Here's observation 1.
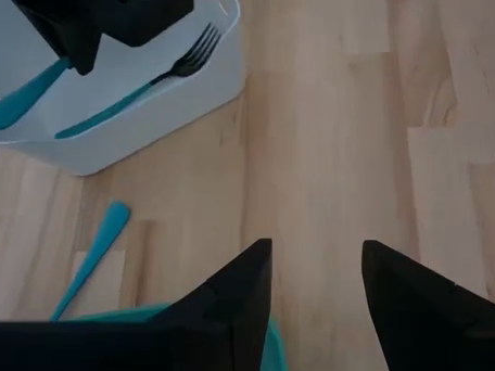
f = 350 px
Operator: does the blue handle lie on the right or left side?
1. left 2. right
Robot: 1
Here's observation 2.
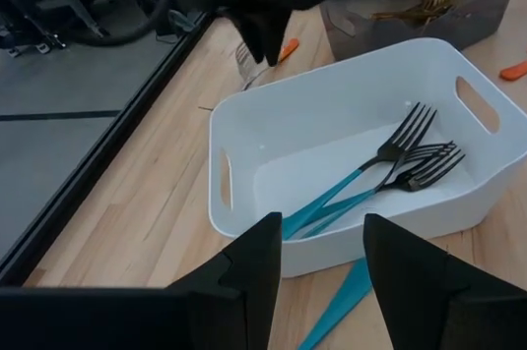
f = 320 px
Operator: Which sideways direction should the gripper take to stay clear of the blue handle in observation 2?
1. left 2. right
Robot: 1
